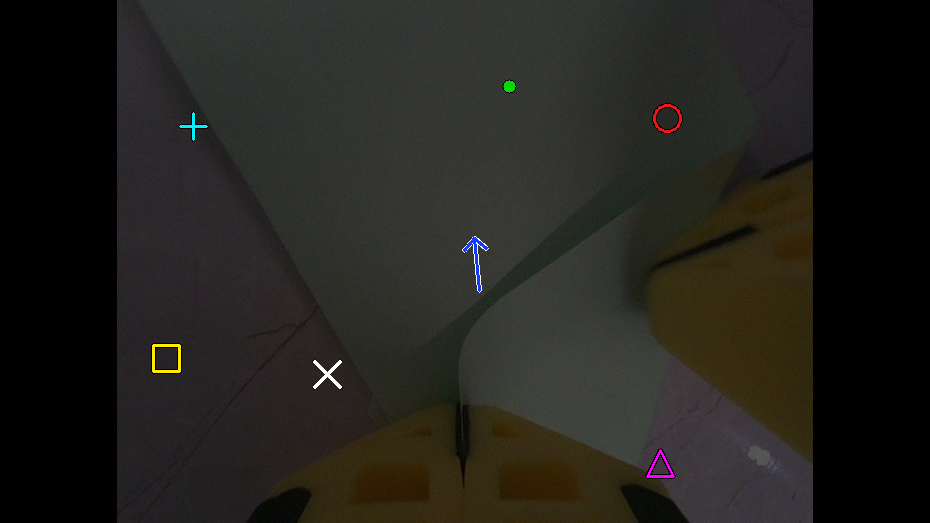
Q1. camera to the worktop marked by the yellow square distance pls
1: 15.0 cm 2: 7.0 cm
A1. 2

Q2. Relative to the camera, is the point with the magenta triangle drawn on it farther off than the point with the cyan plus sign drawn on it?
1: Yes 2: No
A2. 1

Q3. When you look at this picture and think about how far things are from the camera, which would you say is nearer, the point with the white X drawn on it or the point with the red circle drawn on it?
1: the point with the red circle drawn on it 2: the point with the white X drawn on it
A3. 2

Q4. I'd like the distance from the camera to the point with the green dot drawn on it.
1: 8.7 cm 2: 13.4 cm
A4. 1

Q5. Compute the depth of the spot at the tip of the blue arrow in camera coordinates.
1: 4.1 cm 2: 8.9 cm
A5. 2

